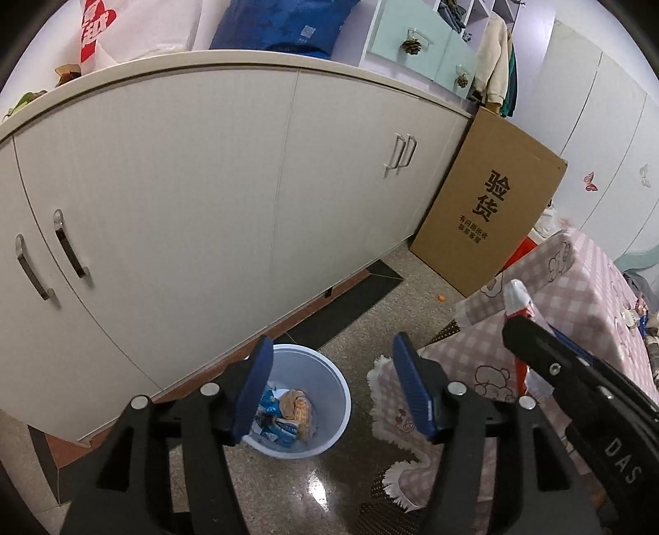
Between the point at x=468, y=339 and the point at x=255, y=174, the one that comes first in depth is the point at x=468, y=339.
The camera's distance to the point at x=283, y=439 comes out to 0.567 metres.
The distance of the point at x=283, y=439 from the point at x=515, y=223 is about 1.159 metres.
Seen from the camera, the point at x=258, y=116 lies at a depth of 0.285 metres.
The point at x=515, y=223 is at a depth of 0.853 metres.
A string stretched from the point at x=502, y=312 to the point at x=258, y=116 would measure 0.400 metres.
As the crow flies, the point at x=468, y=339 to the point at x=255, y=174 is 0.382 metres.
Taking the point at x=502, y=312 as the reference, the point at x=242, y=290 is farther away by 0.290 metres.
